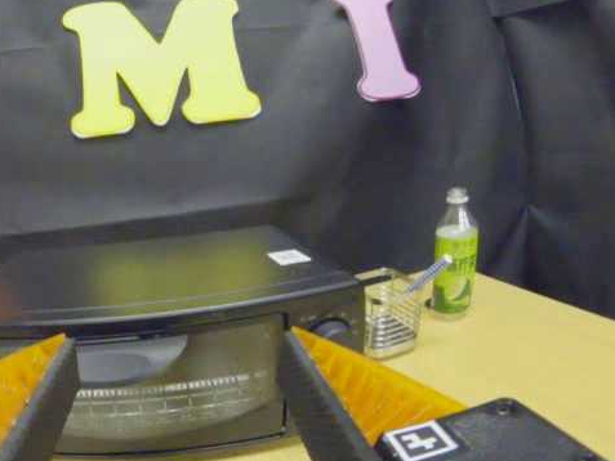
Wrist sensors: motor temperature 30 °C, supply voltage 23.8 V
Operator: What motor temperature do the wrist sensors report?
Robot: The reported motor temperature is 30 °C.
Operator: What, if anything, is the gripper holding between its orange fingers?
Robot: The gripper does not appear to be holding anything.
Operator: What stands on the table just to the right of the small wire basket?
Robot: A bottle with a green label
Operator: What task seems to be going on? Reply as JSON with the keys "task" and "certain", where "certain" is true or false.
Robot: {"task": "approaching the toaster oven, perhaps to open or operate it", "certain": false}
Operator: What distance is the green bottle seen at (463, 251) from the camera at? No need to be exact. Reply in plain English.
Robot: About 51 centimeters from the camera.
